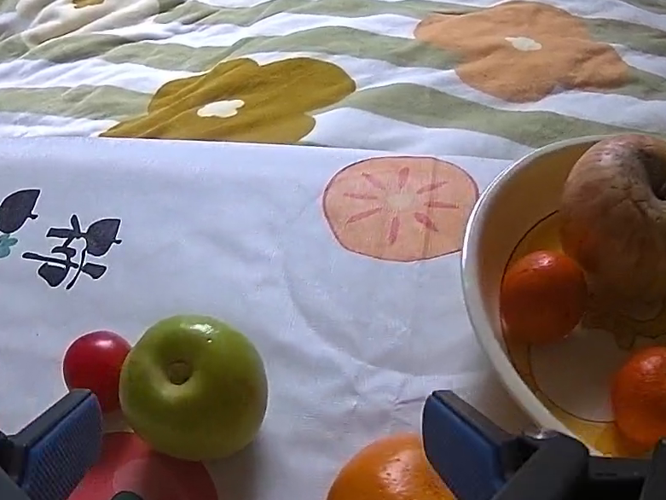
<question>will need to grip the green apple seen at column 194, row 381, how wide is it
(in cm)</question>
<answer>roughly 5.1 centimetres</answer>
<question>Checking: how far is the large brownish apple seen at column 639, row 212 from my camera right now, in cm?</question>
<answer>It's 20.6 centimetres away.</answer>
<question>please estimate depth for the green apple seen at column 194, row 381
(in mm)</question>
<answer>Maybe 205 millimetres.</answer>
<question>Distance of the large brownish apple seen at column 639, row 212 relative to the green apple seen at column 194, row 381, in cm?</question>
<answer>The distance is about 17.2 centimetres.</answer>
